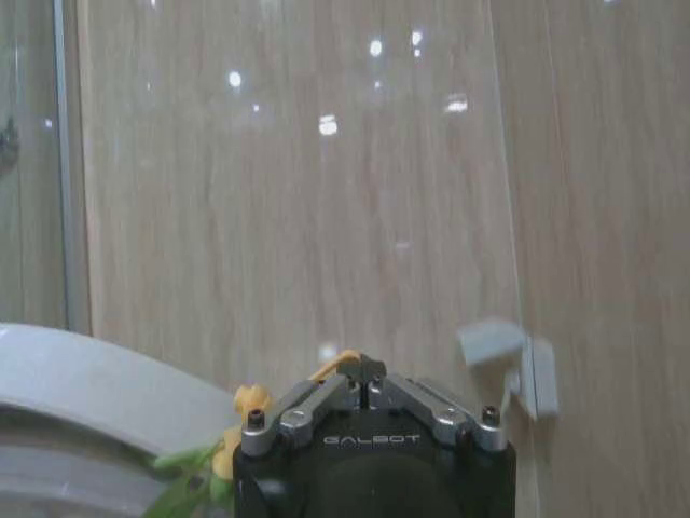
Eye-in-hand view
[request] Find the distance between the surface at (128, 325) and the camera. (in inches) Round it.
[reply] 33
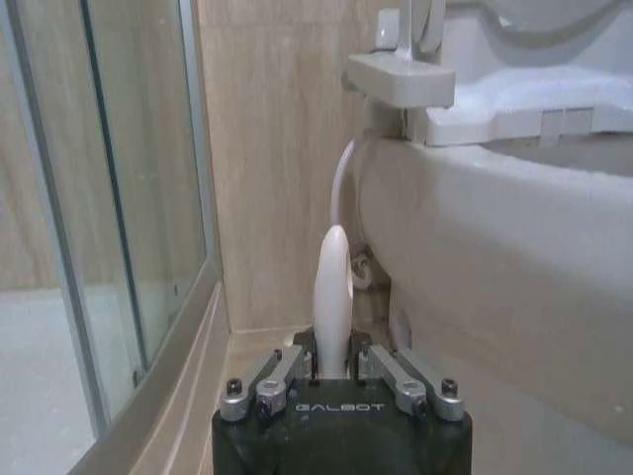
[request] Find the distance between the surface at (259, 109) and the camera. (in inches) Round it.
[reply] 30
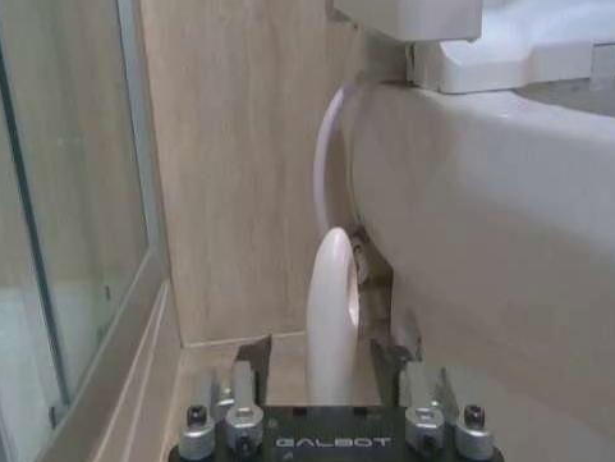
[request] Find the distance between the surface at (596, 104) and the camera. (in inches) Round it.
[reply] 18
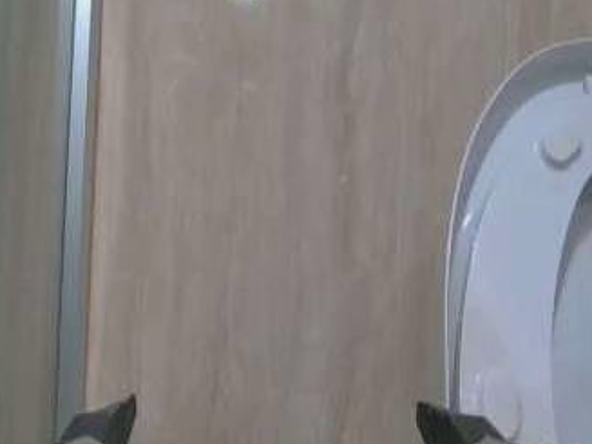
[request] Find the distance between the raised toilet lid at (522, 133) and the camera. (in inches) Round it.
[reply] 24
